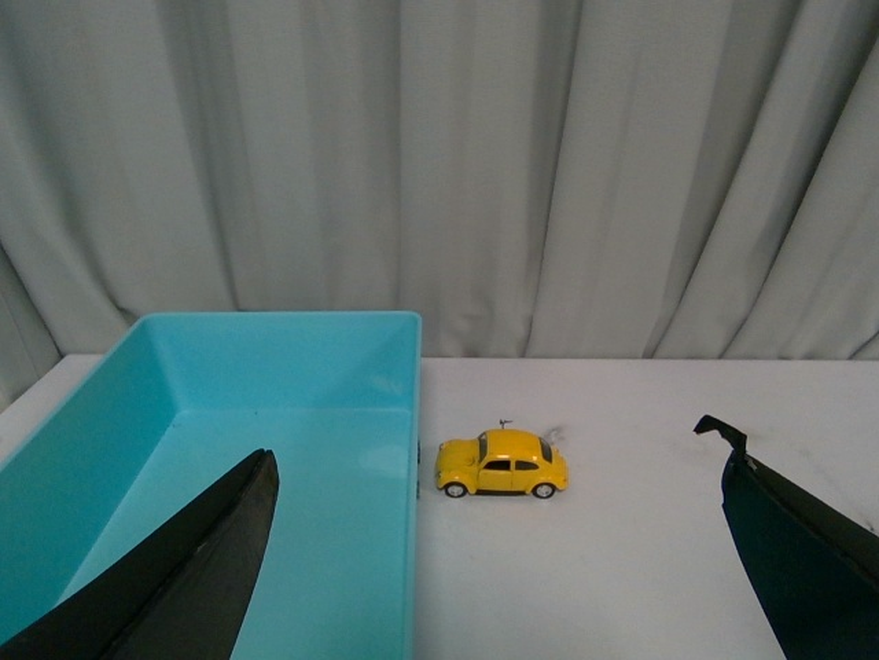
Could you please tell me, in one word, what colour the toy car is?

Yellow

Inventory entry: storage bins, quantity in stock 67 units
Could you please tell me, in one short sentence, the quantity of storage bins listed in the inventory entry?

The inventory entry lists 67 units.

fingers to the turquoise box at 276,414 how far
Answer in millimetres. Digits only.

449

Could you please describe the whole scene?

A yellow toy car sits on a white surface beside an open turquoise bin. A grey curtain hangs behind them, and two dark gripper fingers reach in from the lower edges of the view.

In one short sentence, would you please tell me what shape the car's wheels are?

The car's wheels are round.

